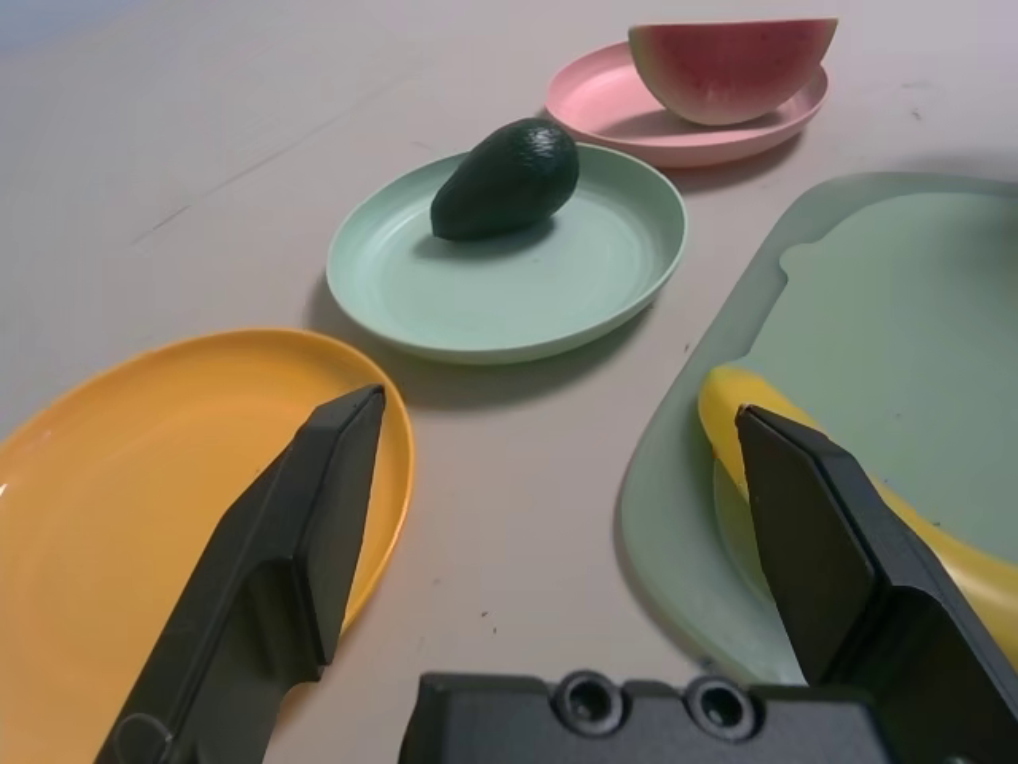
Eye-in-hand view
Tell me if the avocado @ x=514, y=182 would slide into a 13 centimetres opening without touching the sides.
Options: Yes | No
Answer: Yes
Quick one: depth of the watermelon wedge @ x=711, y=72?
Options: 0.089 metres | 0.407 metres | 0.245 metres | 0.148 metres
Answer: 0.407 metres
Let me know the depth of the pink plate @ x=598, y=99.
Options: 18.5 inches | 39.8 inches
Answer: 18.5 inches
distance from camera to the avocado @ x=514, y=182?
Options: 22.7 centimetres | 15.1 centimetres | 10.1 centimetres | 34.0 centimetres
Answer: 34.0 centimetres
